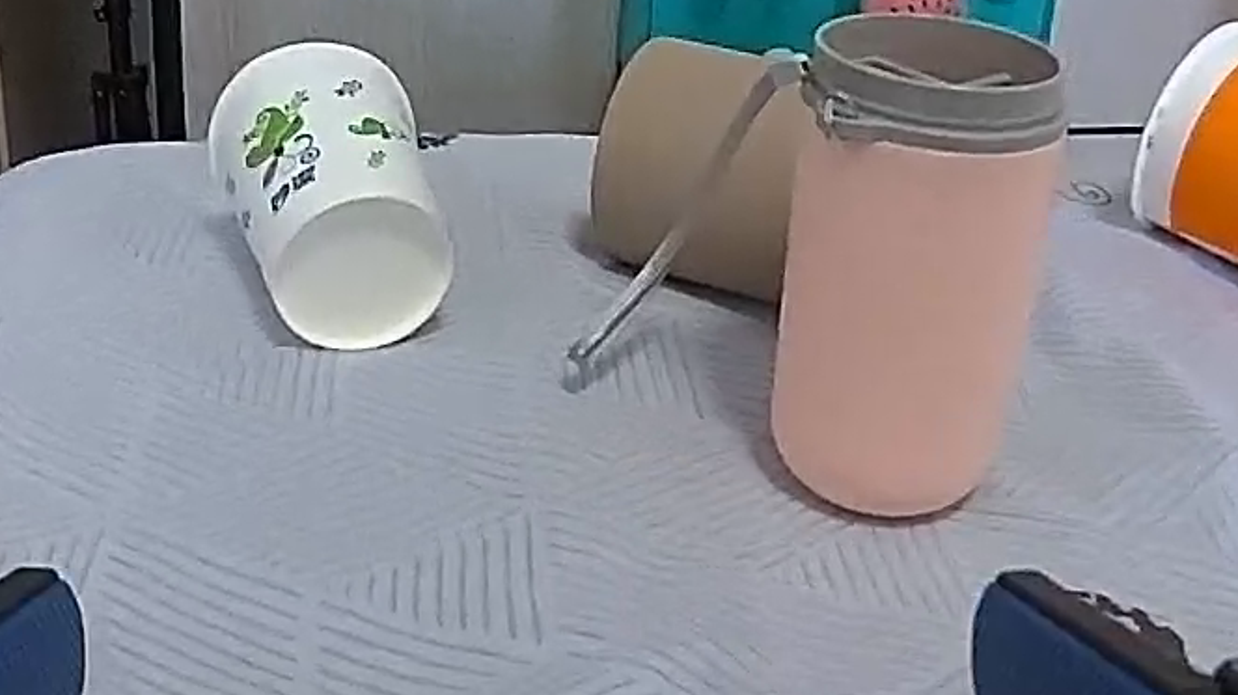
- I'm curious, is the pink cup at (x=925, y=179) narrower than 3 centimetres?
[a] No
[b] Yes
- [a]
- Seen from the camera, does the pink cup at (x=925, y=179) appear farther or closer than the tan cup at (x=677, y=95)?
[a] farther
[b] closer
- [b]
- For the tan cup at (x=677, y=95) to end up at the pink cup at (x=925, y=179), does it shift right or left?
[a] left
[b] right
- [b]
